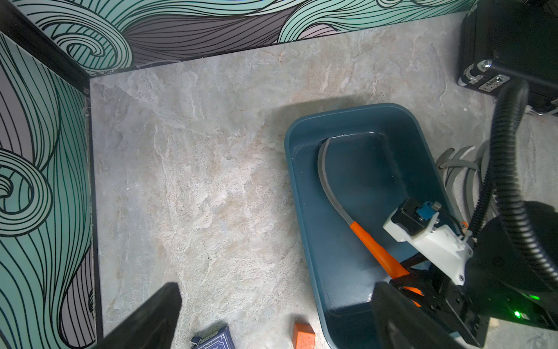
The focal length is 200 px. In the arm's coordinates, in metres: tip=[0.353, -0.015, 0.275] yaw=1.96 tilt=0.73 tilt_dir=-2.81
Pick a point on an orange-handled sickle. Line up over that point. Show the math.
Orange-handled sickle: pixel (388, 262)
Where the gripper would land: (269, 247)
Offset right in the picture ≈ 0.186 m
Offset up in the picture ≈ -0.020 m
Picture right, in the arm's axes = (cos(yaw), sin(yaw)) = (cos(1.96), sin(1.96)) = (-0.379, 0.925)
Picture up, in the arm's axes = (-sin(yaw), cos(yaw)) = (-0.925, -0.379)
Move = offset right * picture right + offset up * picture up = 0.186 * (-0.379, 0.925) + (-0.020) * (-0.925, -0.379) = (-0.052, 0.180) m
Goal = tip + move = (0.353, -0.015) + (-0.052, 0.180) = (0.301, 0.165) m
Distance to move = sqrt((-0.052)^2 + 0.180^2) = 0.187 m
Lined up to begin with (within 0.02 m)? 0.187 >= 0.02, so no
